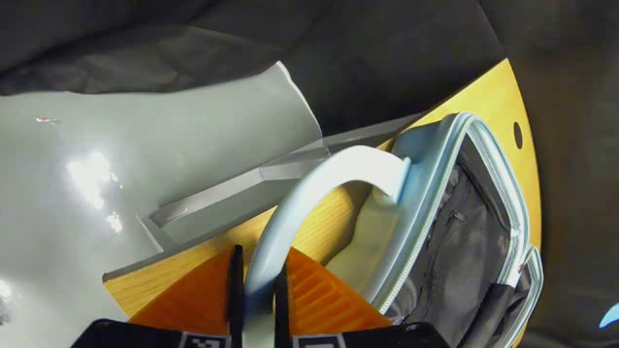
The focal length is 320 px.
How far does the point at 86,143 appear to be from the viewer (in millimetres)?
661

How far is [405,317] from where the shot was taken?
0.590 ft

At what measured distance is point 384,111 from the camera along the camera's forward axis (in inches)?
32.90

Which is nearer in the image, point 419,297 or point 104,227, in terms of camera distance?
point 419,297

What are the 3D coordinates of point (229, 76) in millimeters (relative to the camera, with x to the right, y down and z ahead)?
(-231, -323, 841)

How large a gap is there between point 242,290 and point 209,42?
656mm

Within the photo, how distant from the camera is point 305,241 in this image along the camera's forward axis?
185 mm

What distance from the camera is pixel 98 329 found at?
61 millimetres

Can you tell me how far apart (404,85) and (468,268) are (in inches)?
24.43

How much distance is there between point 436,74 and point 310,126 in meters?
0.512

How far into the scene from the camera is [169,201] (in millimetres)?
797

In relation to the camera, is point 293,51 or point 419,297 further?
point 293,51

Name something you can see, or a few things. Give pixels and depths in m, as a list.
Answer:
- suitcase handle (313, 181): 0.132 m

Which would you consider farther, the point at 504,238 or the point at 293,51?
the point at 293,51

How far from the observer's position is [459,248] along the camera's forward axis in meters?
0.239

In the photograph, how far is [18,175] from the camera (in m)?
0.547

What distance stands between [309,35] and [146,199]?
27.36 inches

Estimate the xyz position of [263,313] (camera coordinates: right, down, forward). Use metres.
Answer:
(-0.017, 0.067, 0.116)
